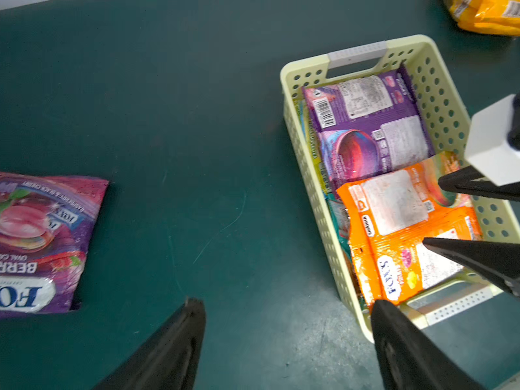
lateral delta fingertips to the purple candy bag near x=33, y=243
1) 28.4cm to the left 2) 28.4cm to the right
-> 1) 28.4cm to the left
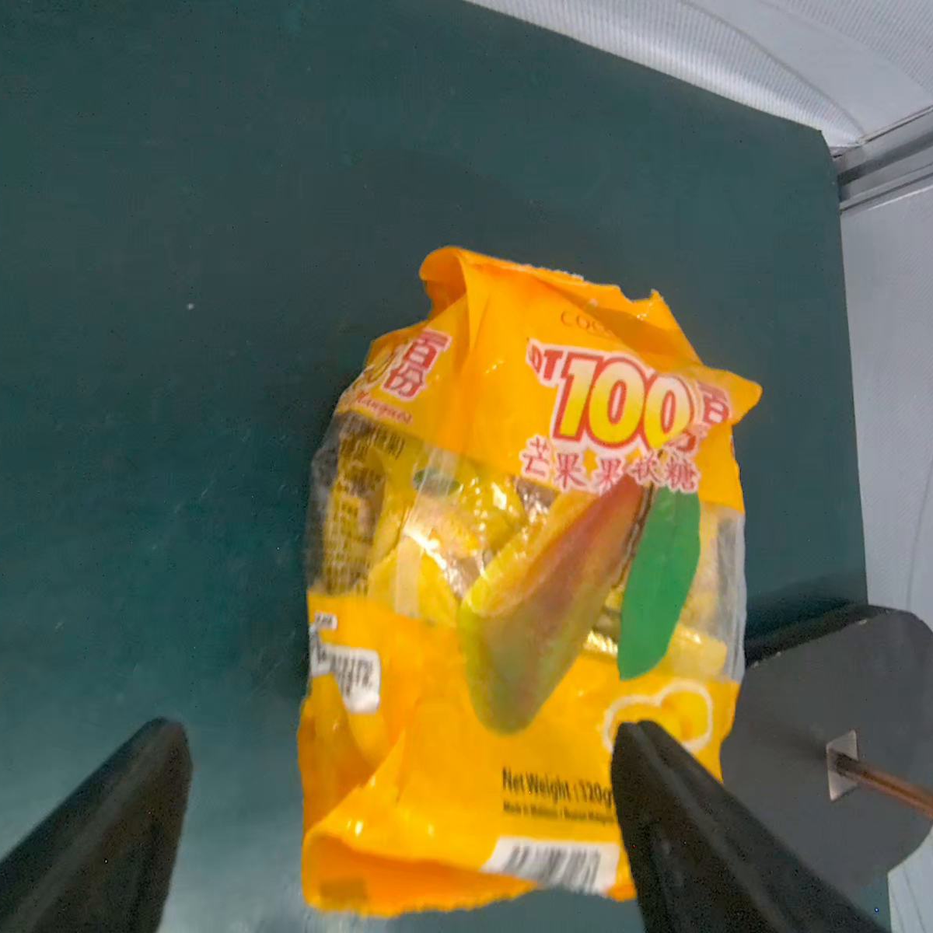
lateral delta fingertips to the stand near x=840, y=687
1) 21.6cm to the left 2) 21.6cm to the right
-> 2) 21.6cm to the right
